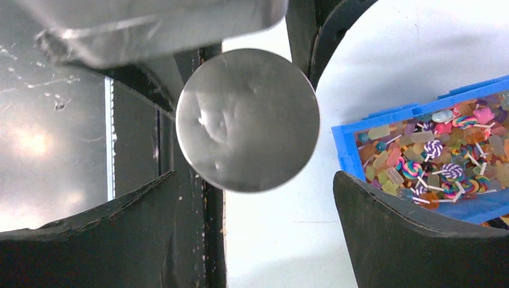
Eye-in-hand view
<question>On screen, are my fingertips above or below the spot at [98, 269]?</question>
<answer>above</answer>
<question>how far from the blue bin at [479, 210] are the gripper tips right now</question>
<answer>about 31.2 centimetres</answer>
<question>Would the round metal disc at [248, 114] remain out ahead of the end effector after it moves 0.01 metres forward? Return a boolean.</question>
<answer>true</answer>
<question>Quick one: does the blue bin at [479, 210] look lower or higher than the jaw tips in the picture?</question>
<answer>lower</answer>
